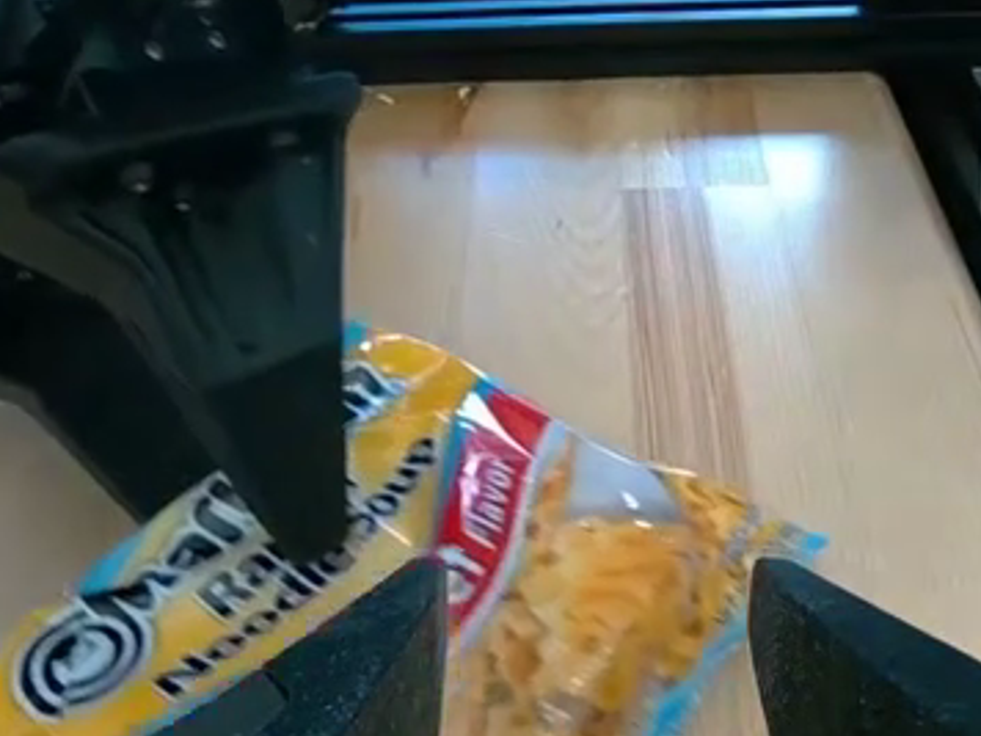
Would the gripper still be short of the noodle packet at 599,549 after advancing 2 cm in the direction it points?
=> yes
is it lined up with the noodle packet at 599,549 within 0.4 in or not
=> no
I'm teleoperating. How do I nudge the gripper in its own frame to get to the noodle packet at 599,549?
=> 0.6 cm to the right, 2.2 cm down, 5.5 cm forward
